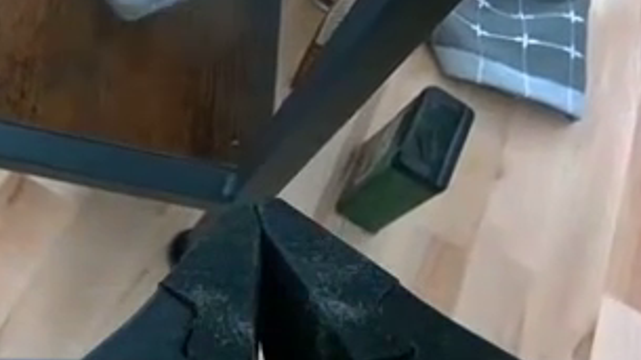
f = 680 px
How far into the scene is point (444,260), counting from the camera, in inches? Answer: 17.7 inches
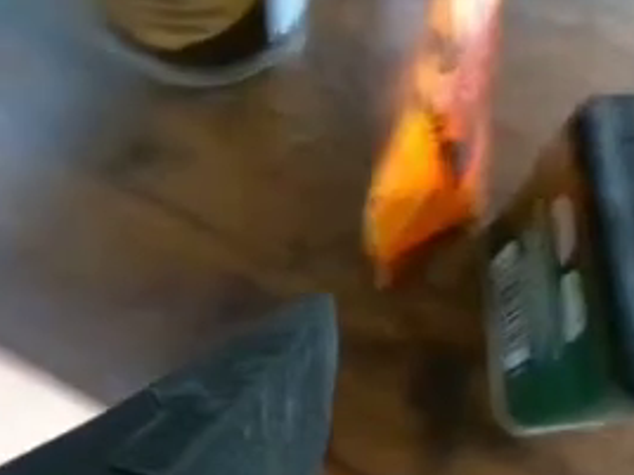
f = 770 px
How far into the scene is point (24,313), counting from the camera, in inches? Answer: 8.0 inches
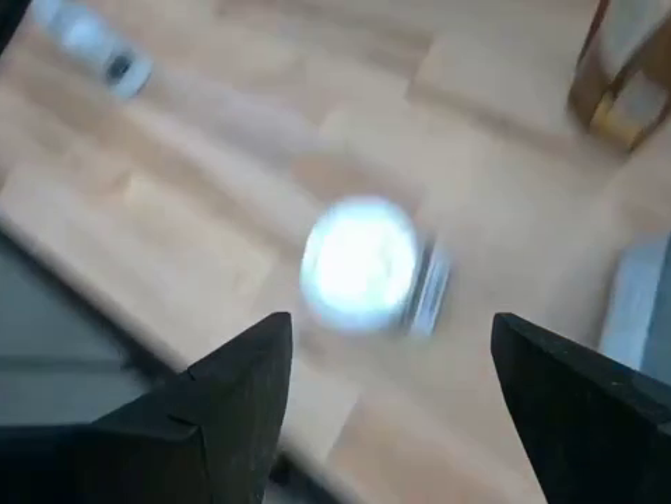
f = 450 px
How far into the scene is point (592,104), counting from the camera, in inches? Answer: 9.3 inches
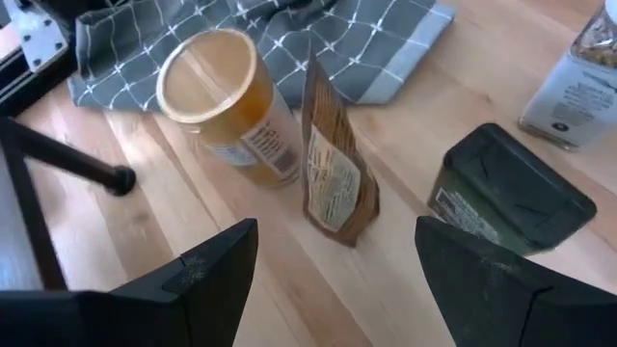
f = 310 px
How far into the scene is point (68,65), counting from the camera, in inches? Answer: 14.5 inches
